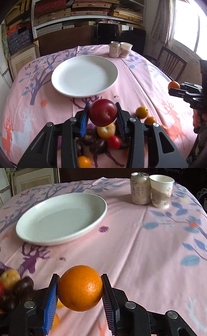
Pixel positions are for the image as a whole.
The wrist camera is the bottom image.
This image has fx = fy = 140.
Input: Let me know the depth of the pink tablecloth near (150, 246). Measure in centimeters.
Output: approx. 28.1 cm
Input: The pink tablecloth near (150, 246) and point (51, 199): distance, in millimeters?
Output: approx. 361 mm
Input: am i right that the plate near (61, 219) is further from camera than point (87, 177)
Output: no
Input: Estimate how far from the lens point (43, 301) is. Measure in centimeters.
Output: approx. 7.6 cm
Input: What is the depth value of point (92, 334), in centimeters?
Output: approx. 17.4 cm
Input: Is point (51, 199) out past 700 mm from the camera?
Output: no
